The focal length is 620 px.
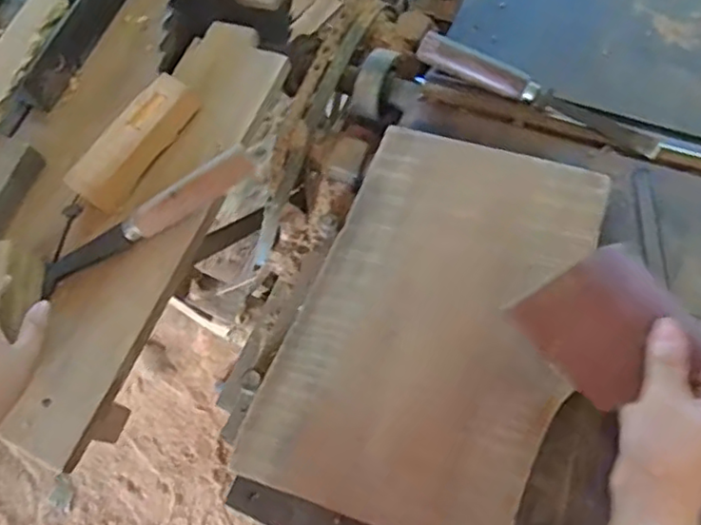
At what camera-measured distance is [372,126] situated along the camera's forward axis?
728 millimetres

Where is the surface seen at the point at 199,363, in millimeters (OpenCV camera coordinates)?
(-315, 211, 1293)

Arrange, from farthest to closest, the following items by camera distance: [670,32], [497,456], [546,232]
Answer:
[670,32] → [546,232] → [497,456]

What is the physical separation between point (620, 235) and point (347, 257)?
0.26m

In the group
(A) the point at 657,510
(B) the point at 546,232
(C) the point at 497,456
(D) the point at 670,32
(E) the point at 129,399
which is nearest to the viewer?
(A) the point at 657,510

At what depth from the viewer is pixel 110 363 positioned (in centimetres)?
56.3

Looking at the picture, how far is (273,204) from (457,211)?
0.765 ft

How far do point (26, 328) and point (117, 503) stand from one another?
3.209ft

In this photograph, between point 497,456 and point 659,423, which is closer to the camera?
point 659,423

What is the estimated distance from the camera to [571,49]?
2.163 feet

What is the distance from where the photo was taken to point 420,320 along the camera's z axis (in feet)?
1.82

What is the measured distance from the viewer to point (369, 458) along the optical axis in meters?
0.52

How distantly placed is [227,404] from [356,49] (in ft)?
1.43

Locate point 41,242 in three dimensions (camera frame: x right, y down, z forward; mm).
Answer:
(-312, -21, 627)

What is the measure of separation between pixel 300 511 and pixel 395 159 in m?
0.34

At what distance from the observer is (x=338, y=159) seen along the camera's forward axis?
2.291ft

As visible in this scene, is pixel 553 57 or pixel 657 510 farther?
pixel 553 57

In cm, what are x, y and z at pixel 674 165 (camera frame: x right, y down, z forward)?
(31.8, -9.5, 60.0)

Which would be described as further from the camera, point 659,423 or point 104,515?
point 104,515

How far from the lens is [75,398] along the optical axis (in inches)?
21.98

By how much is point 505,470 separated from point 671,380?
18.0 centimetres

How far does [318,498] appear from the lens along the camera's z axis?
511 mm

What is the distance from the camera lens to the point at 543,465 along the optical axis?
0.53 metres
